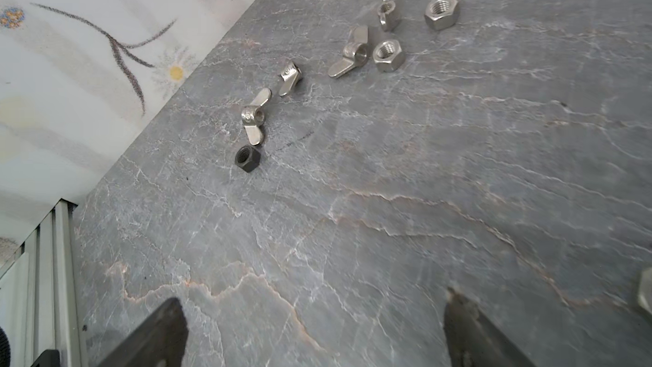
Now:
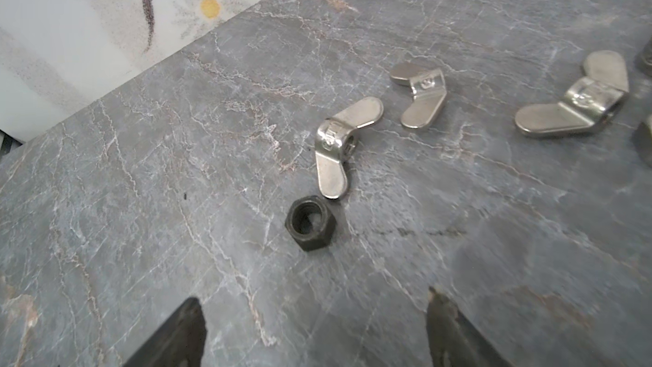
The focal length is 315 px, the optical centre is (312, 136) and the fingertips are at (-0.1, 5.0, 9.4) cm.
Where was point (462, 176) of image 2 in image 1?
[312, 109]
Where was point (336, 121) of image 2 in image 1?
[249, 106]
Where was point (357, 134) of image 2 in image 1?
[263, 109]
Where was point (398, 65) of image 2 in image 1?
[281, 67]
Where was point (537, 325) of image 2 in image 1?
[339, 154]
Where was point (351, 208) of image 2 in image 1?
[266, 145]
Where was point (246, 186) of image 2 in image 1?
[217, 159]
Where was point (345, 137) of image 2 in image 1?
[255, 112]
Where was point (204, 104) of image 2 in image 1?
[186, 130]
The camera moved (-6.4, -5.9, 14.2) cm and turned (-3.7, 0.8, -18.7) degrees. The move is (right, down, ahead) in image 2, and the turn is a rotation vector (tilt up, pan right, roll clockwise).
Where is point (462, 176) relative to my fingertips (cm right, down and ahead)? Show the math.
Match in image 1: (312, 109)
Lens distortion: small
Corrected for the turn = (312, 109) rotated by (3.7, -0.8, 18.7) degrees = (320, 89)
Shift in x = 320 - 462 = -142 px
Pixels from centre = 320 - 312 = 8 px
Depth = (focal length * move right - pixels from centre * move ahead) / shift = (315 * (-6.4) - 8 * 14.2) / (-142) = (-2016 - 113.6) / (-142) = -2129.6 / (-142) = 15.0 cm
Right of the camera = (x - centre x) * depth / focal length = (462 - 312) * 15.0 / 315 = 7.1 cm
Down from the camera = (y - centre y) * depth / focal length = (176 - 136) * 15.0 / 315 = 1.9 cm
Offset = (right, down, depth) - fingertips = (7.1, 1.9, 15.0) - (-0.1, 5.0, 9.4) = (7.2, -3.1, 5.6) cm
Between the fingers? no
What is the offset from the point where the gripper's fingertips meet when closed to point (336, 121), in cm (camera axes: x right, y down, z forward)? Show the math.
Match in image 1: (249, 106)
Lens distortion: small
Corrected for the turn = (249, 106) rotated by (3.7, -0.8, 18.7) degrees = (260, 66)
Shift in x = 260 - 336 = -76 px
Pixels from centre = 260 - 312 = -52 px
Depth = (focal length * move right - pixels from centre * move ahead) / shift = (315 * (-6.4) - (-52) * 14.2) / (-76) = (-2016 - (-738.4)) / (-76) = -1277.6 / (-76) = 16.8 cm
Right of the camera = (x - centre x) * depth / focal length = (336 - 312) * 16.8 / 315 = 1.3 cm
Down from the camera = (y - centre y) * depth / focal length = (121 - 136) * 16.8 / 315 = -0.8 cm
Offset = (right, down, depth) - fingertips = (1.3, -0.8, 16.8) - (-0.1, 5.0, 9.4) = (1.4, -5.8, 7.4) cm
Between the fingers? no
